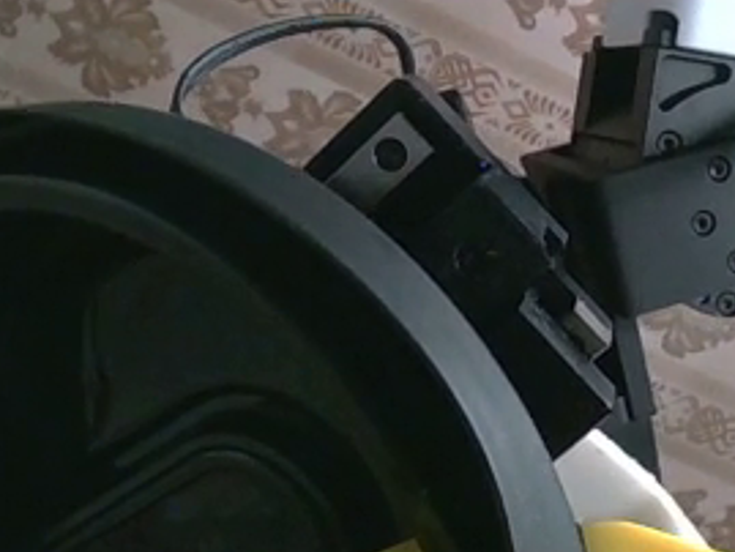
**Question:** What depth would a depth sensor at the camera report for point column 670, row 291? Roughly is fine.
**Answer:** 249 mm

**Question:** Distance, point column 670, row 291 to point column 613, row 304? Roughly is fine.
**Answer:** 14 mm

**Question:** Are the camera and point column 356, row 394 separated by more than 30 mm? Reply YES or NO.
**Answer:** YES

